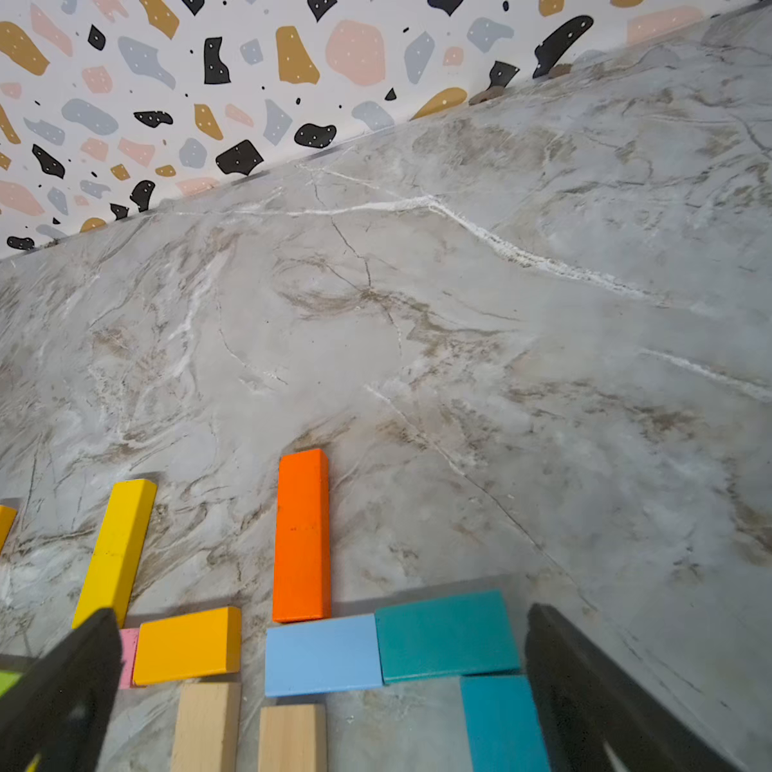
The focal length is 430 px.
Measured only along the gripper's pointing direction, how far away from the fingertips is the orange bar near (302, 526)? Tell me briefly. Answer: 12.5 centimetres ahead.
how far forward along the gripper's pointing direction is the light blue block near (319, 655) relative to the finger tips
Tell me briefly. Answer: About 7.2 centimetres, forward only.
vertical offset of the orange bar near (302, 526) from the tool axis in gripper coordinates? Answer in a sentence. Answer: Move the gripper 9.1 centimetres down.
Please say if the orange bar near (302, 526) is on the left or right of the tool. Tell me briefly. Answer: Looks like left.
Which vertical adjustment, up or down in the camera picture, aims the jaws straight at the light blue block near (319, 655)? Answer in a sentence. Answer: Move down in the image.
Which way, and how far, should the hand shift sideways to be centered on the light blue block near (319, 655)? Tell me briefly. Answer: Maybe 0.4 centimetres to the left.
